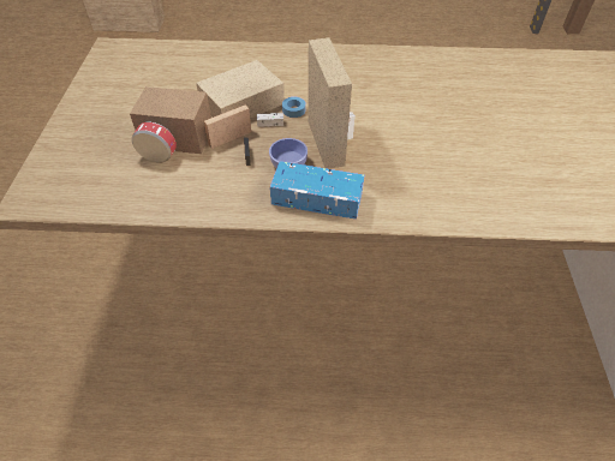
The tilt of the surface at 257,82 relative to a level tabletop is 0°.
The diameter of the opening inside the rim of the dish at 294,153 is 7.3cm.
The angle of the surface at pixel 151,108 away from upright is 89°.
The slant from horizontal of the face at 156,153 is 90°.
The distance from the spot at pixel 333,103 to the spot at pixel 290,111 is 24.1cm.
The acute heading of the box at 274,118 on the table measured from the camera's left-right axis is 4°.
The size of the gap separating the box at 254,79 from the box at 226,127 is 2.7cm.
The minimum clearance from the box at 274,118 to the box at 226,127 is 2.0cm.
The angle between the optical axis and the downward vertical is 39°.
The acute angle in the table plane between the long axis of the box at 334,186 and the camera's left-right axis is 13°.
